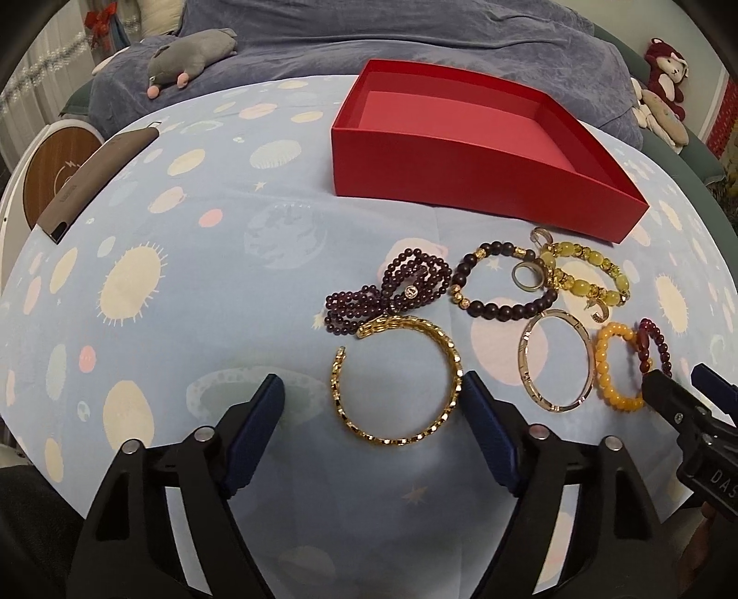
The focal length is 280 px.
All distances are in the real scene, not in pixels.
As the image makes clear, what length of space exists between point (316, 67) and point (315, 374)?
2.892ft

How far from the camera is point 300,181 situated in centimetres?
19.1

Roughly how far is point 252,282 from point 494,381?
0.14 metres

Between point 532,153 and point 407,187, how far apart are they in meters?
0.18

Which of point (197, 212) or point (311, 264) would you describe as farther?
point (197, 212)

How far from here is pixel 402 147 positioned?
0.14 m

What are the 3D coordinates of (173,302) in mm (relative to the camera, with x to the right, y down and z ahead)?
(-117, 1, 140)

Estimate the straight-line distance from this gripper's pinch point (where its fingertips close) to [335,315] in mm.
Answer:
32

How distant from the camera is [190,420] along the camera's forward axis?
0.359 feet

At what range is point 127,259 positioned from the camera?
0.512 ft

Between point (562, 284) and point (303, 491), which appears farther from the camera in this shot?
point (562, 284)

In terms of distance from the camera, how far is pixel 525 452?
0.214 feet

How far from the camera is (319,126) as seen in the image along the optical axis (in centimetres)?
24.1

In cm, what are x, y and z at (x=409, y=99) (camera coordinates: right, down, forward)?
(4.9, -24.6, 28.4)

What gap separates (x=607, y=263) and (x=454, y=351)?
0.509 feet

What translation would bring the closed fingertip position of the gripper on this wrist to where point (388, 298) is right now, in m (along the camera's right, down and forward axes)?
(0.009, -0.035, 0.003)

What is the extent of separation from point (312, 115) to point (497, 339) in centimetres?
28.2

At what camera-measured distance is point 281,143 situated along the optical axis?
0.734 feet

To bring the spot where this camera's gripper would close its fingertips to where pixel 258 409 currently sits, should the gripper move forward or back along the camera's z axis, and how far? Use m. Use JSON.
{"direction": "back", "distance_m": 0.042}

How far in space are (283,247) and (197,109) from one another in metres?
0.38

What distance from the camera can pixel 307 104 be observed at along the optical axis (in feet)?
0.91

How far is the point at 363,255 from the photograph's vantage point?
6.18 inches

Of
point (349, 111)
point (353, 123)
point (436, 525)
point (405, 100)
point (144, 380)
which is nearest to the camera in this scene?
point (436, 525)

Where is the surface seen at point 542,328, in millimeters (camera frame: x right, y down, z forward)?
(95, 16, 136)

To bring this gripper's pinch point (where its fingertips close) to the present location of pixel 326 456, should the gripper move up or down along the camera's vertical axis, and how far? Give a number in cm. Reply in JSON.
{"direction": "down", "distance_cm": 3.2}

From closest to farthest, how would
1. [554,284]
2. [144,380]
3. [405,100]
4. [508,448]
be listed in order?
[508,448]
[144,380]
[554,284]
[405,100]

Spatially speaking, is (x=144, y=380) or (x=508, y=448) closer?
(x=508, y=448)
